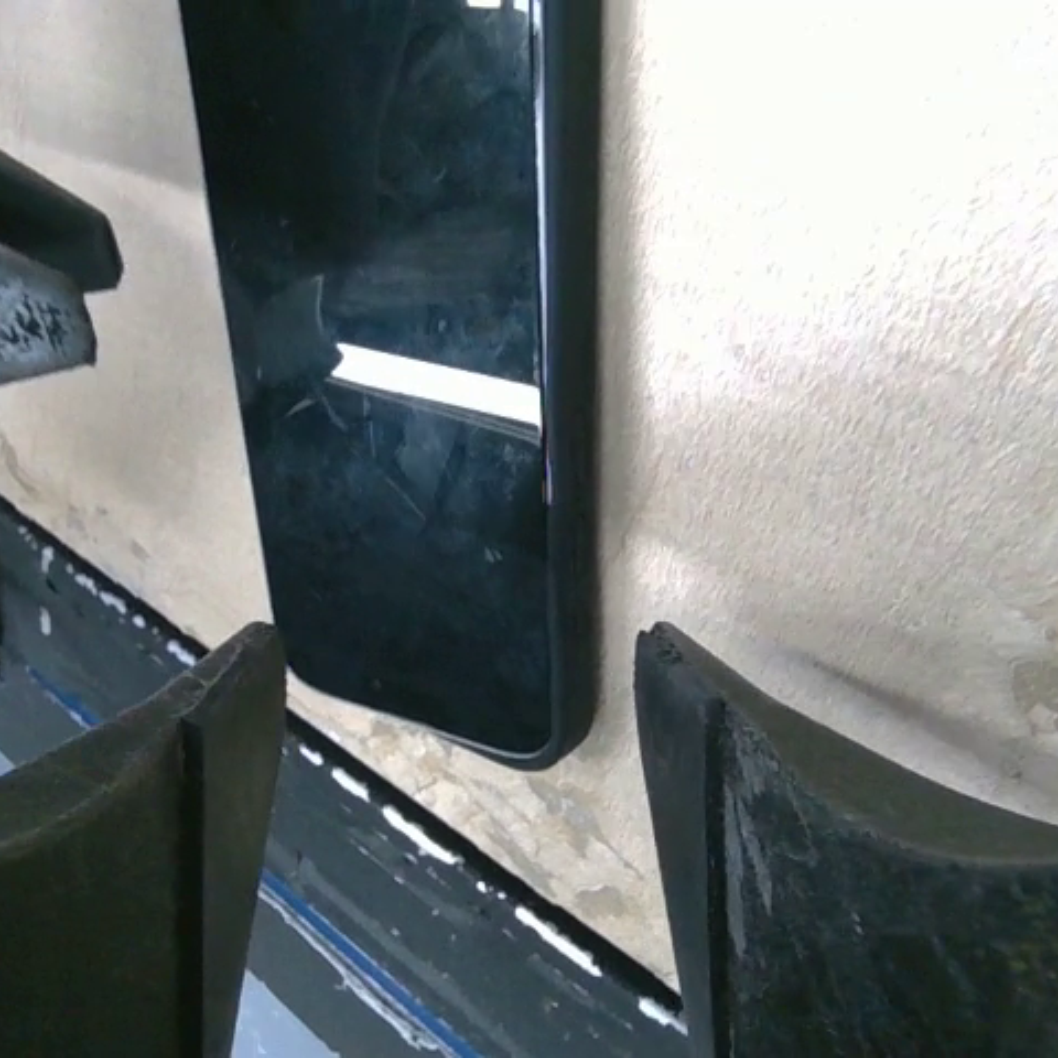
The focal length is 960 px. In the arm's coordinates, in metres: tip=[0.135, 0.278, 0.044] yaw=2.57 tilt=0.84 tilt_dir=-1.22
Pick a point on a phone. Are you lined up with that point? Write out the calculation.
Phone: pixel (395, 111)
Where the gripper would land if it went straight down: (543, 594)
Gap right in the image ≈ -0.032 m
Gap up in the image ≈ 0.076 m
Image right, in the arm's axes = (cos(yaw), sin(yaw)) = (cos(2.57), sin(2.57)) = (-0.841, 0.541)
Image up, in the arm's axes = (-sin(yaw), cos(yaw)) = (-0.541, -0.841)
Move = gap right * image right + gap up * image up = -0.032 * (-0.841, 0.541) + 0.076 * (-0.541, -0.841) = (-0.014, -0.081) m
Target = tip + move = (0.135, 0.278) + (-0.014, -0.081) = (0.121, 0.197) m
Distance to move = sqrt((-0.014)^2 + (-0.081)^2) = 0.082 m
Lined up (within 0.02 m)? 0.082 >= 0.02, so no
